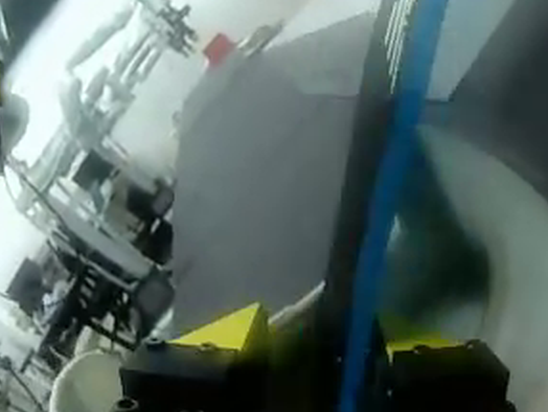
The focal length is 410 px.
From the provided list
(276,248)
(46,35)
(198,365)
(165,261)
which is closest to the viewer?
(198,365)

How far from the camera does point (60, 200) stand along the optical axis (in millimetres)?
1970

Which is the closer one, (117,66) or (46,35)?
(117,66)

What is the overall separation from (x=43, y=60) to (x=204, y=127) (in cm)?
387.7

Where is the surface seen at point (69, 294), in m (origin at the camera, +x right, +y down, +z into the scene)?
(-1.072, 0.480, 1.902)

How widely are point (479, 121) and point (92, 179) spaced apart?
13.043 feet

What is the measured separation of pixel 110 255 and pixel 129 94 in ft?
5.752

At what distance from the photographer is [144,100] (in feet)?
13.558

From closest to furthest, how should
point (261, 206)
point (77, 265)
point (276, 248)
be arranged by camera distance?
point (276, 248)
point (261, 206)
point (77, 265)

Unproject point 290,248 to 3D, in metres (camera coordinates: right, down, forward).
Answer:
(0.015, 0.040, 0.383)

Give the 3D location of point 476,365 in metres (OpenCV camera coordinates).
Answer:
(0.042, 0.036, 0.075)

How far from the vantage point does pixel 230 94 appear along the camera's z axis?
1.339 meters

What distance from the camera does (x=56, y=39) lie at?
3.961 metres

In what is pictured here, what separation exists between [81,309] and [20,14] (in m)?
3.858

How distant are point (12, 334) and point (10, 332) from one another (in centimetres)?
3.8

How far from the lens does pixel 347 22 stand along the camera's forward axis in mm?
325

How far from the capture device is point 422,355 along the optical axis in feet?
0.267

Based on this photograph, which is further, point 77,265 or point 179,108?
point 179,108

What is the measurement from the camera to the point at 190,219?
747 mm

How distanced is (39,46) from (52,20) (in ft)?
1.148

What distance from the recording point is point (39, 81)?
158.32 inches

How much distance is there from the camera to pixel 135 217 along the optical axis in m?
3.835

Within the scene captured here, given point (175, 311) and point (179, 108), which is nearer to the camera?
point (175, 311)
